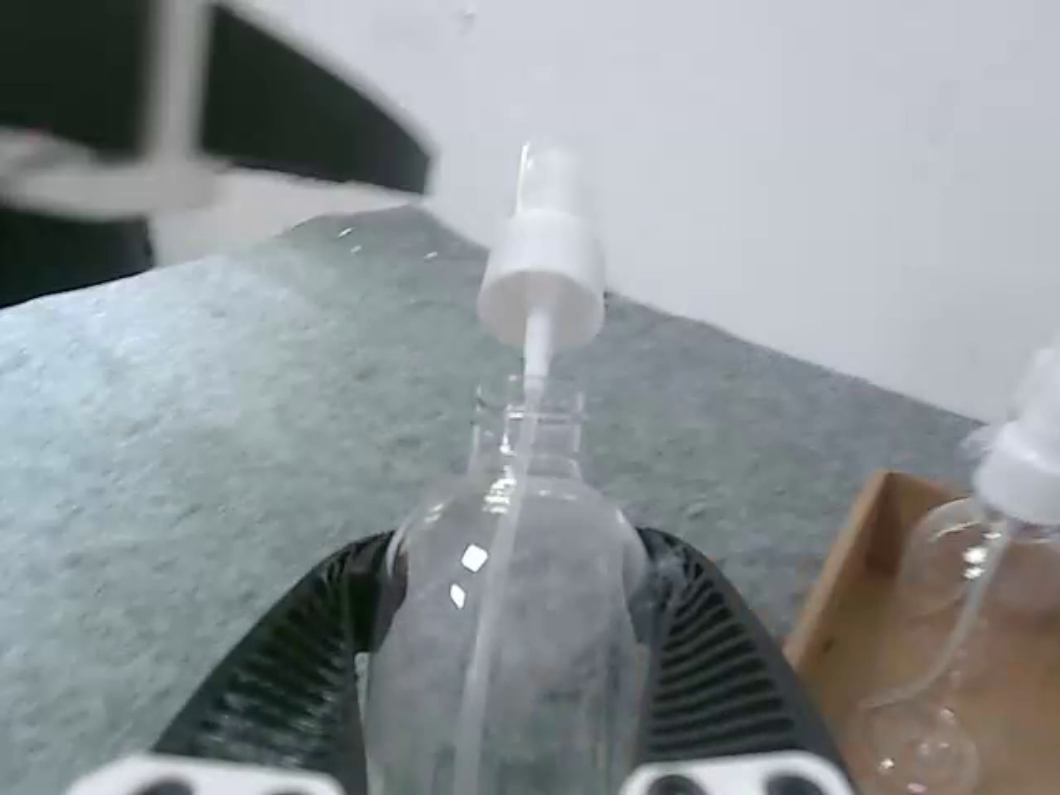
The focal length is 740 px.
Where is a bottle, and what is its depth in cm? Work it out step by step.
Pixel: (560, 671)
Endpoints: (385, 582), (635, 593)
Apparent span = √((635 - 385)² + (593 - 582)²) = 250 px
Real span ≈ 3.8 cm
Depth = focal length × real span / apparent span = 740 × 3.8 / 250 = 11.2 cm
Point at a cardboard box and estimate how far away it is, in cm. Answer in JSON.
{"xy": [852, 646], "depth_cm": 29.9}
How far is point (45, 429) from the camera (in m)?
0.395
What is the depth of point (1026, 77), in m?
0.367
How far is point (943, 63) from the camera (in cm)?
38.7
